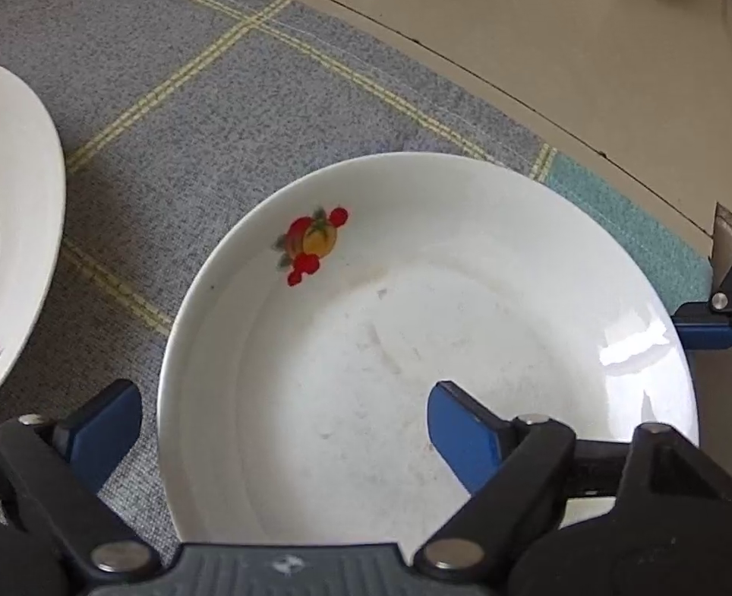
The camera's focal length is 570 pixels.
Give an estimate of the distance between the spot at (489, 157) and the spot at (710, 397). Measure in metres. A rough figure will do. 0.15
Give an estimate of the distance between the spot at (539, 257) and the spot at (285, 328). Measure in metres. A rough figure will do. 0.10
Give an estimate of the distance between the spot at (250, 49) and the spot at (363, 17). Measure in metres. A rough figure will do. 0.07
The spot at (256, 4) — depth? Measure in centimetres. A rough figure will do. 26
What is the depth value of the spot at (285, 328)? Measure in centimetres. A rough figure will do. 18
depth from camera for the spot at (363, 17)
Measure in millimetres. 276
